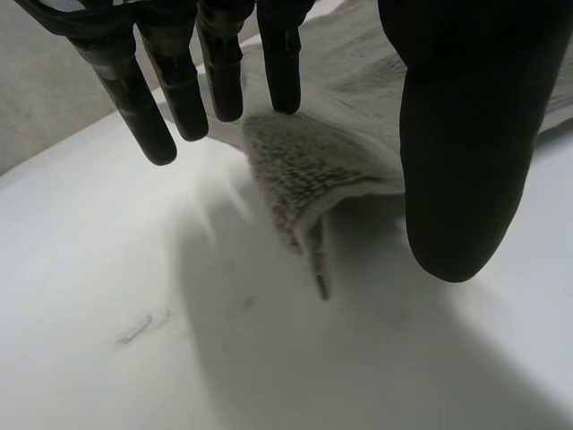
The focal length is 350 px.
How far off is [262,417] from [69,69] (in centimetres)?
65.4

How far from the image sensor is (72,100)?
0.589 meters

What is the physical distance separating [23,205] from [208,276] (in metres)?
0.336

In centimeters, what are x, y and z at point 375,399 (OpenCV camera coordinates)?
(2.5, 5.2, 10.0)

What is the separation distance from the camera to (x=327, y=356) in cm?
11.3

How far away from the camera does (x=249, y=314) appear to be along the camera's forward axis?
0.135 meters

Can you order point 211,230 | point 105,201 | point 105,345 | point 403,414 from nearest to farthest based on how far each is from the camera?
point 403,414 < point 105,345 < point 211,230 < point 105,201

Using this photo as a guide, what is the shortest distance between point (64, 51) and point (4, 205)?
287 mm

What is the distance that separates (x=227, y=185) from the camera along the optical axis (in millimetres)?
223

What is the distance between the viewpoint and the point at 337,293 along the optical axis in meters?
0.129

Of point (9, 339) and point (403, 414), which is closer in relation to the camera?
point (403, 414)

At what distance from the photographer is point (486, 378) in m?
0.098

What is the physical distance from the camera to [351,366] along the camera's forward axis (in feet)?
0.356

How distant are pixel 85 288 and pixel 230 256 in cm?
9.3

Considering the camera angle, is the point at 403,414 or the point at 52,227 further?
the point at 52,227

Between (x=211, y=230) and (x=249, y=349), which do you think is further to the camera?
(x=211, y=230)

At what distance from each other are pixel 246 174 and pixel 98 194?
0.163 metres

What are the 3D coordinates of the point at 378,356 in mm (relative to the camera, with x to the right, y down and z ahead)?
(28, 43, 108)

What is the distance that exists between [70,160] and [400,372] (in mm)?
484

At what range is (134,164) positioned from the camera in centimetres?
33.3

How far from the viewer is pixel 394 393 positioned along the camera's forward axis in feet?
0.327

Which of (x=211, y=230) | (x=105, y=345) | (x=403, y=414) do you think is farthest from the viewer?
(x=211, y=230)

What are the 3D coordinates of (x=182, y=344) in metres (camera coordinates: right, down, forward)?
(-0.041, 0.049, 0.136)
